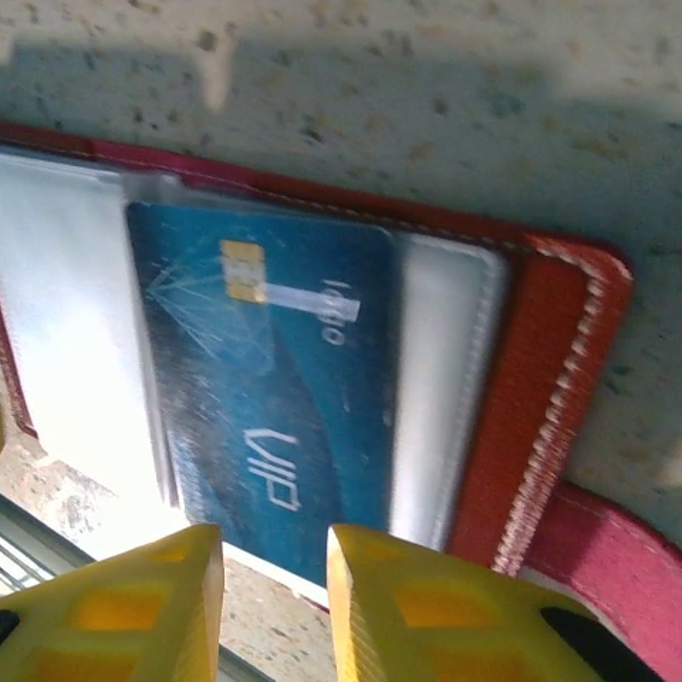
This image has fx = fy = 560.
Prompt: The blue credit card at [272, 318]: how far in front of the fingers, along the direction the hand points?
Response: 2 cm

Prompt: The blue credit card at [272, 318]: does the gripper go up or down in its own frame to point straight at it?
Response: up

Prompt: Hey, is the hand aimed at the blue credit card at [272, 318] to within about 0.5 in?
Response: no

